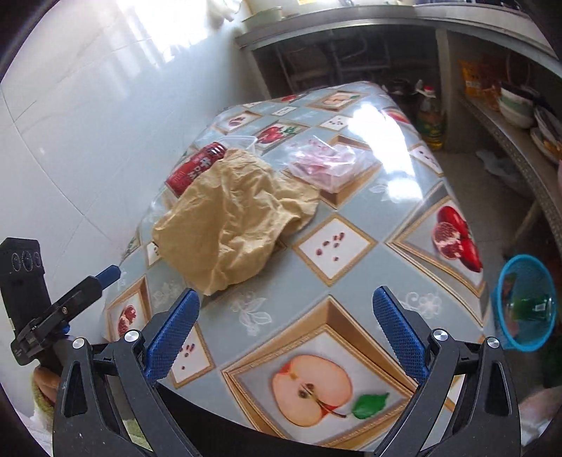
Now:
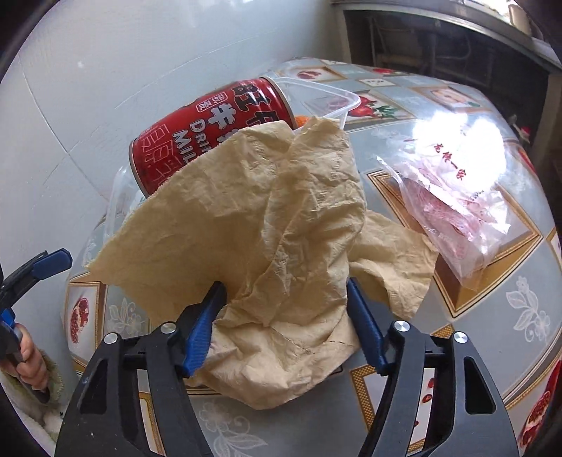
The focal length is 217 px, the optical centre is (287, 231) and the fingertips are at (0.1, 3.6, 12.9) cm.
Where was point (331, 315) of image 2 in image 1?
[267, 215]
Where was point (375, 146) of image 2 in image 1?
[281, 155]
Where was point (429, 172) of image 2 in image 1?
[309, 156]
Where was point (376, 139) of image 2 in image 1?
[281, 152]
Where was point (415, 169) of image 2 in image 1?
[302, 158]
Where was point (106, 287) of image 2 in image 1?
[147, 286]
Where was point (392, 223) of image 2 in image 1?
[295, 181]
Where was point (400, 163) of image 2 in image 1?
[293, 158]
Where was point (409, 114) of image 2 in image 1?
[304, 126]
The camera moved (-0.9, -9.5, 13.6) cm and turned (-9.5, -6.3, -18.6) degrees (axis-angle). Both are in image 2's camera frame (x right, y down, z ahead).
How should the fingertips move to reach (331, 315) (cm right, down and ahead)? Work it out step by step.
Match in image 1: (267, 215)
Lens distortion: small
Corrected for the turn = (267, 215) rotated by (9.5, 6.3, 18.6) degrees = (303, 177)
Shift in y = 177 - 315 = -138 px
Pixels from centre = 177 - 231 = -54 px
Depth = (focal length * move down - pixels from centre * move ahead) / shift = (217 * (-9.5) - (-54) * 13.6) / (-138) = (-2061.5 - (-734.4)) / (-138) = -1327.1 / (-138) = 9.6 cm
Right of the camera ~ 2.1 cm
Down from the camera ~ 4.0 cm
From the fingertips = (right, down, depth) - fingertips = (2.1, 4.0, 9.6) - (0.1, 3.6, 12.9) = (2.0, 0.4, -3.3) cm
Would the fingertips close on that exact spot? maybe
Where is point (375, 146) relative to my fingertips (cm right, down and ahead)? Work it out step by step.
Match in image 1: (281, 155)
Lens distortion: too large to triangulate
Depth ~ 19.3 cm
Right of the camera ~ 8.9 cm
Down from the camera ~ -8.6 cm
From the fingertips = (right, down, depth) - fingertips = (8.9, -8.6, 19.3) - (0.1, 3.6, 12.9) = (8.8, -12.2, 6.4) cm
Would the fingertips close on that exact spot? no
